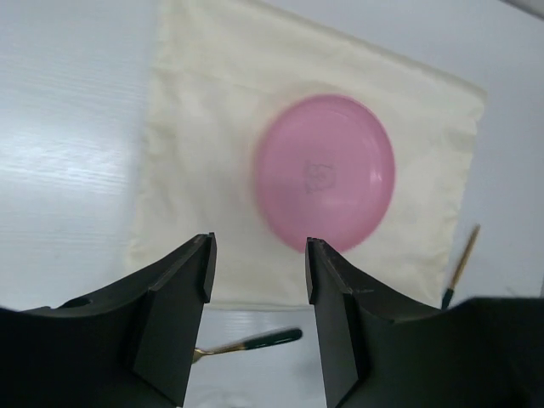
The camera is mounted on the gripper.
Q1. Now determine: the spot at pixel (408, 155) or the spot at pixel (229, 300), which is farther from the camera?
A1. spot at pixel (408, 155)

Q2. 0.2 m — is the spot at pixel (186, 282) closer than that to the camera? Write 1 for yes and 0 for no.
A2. 1

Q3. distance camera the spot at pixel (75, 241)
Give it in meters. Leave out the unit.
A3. 0.34

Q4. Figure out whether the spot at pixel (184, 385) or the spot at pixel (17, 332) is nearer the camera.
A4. spot at pixel (17, 332)

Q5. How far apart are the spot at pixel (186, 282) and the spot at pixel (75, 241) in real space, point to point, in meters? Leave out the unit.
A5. 0.29

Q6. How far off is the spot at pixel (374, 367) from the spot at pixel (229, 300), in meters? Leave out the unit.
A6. 0.36

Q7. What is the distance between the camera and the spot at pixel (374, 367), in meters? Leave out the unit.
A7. 0.06

